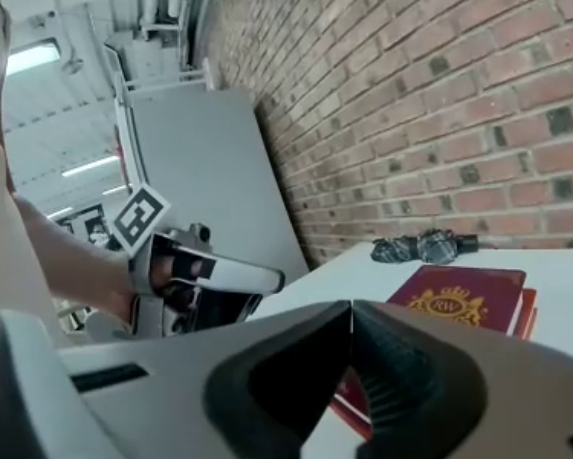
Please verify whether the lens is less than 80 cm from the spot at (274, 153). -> nope
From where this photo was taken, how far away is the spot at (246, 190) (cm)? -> around 99.2 cm
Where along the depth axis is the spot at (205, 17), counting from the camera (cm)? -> around 140.1 cm
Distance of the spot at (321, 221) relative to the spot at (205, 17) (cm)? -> around 185.4 cm
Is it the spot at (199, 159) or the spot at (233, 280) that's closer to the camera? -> the spot at (233, 280)
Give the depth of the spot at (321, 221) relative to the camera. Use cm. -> around 95.8 cm
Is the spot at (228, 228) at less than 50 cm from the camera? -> nope
